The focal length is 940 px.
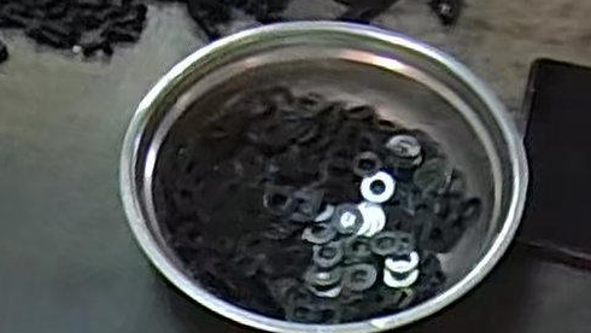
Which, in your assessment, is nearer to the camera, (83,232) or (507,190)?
(507,190)

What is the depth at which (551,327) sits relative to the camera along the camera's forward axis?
0.527 metres

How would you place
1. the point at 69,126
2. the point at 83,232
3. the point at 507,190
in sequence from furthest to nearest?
the point at 69,126
the point at 83,232
the point at 507,190

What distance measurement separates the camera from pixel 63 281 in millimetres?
546

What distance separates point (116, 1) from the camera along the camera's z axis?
27.14 inches

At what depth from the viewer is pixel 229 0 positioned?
705 millimetres

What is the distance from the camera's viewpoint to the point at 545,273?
1.794 ft

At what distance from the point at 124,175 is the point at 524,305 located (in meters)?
0.236

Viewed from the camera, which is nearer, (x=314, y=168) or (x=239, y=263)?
(x=239, y=263)

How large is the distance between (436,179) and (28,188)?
0.828 feet

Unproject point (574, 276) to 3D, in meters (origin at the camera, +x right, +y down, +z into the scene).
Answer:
(0.165, 0.065, 0.550)

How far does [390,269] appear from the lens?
0.542 meters

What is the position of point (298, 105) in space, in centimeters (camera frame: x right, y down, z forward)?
(0.2, -3.9, 61.1)

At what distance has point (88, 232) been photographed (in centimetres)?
56.9

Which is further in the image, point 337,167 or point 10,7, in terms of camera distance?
point 10,7

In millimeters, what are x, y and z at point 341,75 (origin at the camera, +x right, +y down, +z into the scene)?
(30, -59, 610)

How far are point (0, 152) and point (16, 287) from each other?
108 millimetres

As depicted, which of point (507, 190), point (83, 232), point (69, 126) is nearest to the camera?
point (507, 190)

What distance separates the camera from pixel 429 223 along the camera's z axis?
1.828ft

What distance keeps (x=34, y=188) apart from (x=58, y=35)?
0.132m

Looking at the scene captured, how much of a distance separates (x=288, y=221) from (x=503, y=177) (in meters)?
0.130

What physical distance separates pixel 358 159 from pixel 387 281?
0.089 metres

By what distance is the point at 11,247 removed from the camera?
0.562m
